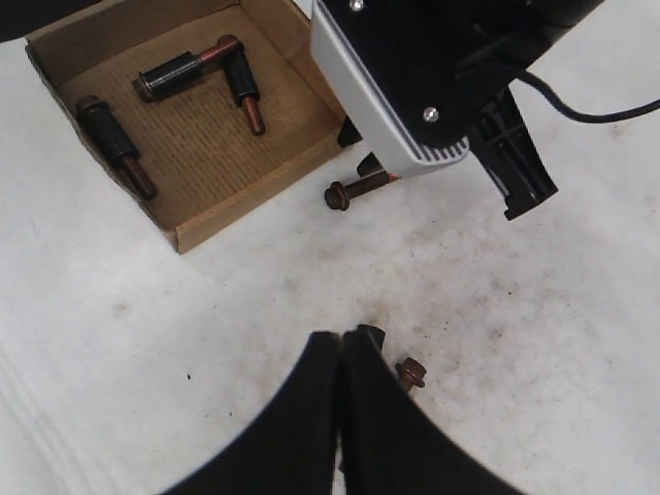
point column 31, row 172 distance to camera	30.9 cm
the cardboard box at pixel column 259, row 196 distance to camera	31.4 cm
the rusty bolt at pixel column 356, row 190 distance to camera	34.3 cm
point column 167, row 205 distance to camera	32.0 cm
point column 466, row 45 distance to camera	19.9 cm
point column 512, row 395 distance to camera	32.5 cm
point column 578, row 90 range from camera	43.6 cm
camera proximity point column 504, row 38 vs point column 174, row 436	point column 504, row 38
